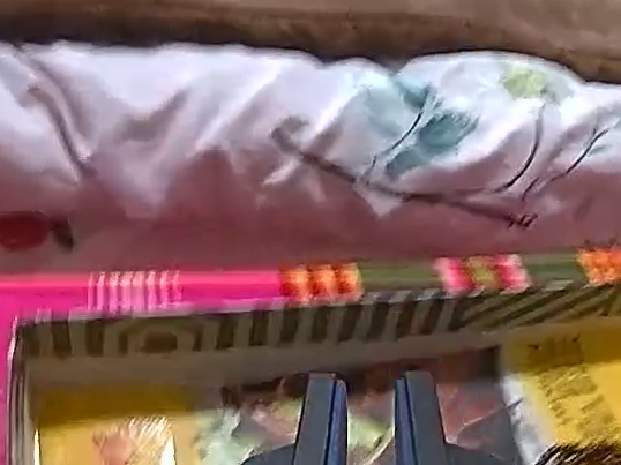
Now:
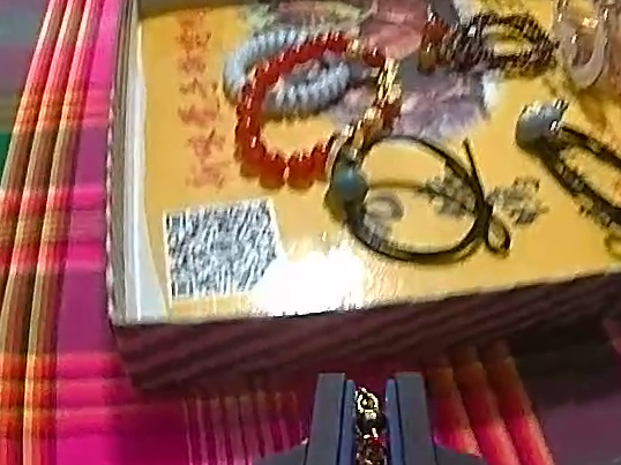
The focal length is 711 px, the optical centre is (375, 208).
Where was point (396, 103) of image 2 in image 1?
out of view
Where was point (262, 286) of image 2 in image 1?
out of view
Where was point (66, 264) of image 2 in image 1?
out of view
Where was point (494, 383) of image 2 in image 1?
out of view
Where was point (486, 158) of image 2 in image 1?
out of view
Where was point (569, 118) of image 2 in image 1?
out of view
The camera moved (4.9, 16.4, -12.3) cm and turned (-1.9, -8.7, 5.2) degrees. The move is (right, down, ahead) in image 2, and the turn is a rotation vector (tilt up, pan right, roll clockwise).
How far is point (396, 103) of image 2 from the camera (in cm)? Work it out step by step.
Same point in image 1: out of view, so can't triangulate
Depth ~ 28.8 cm
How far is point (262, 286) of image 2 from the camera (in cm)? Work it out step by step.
Same point in image 1: out of view, so can't triangulate
Depth ~ 22.5 cm
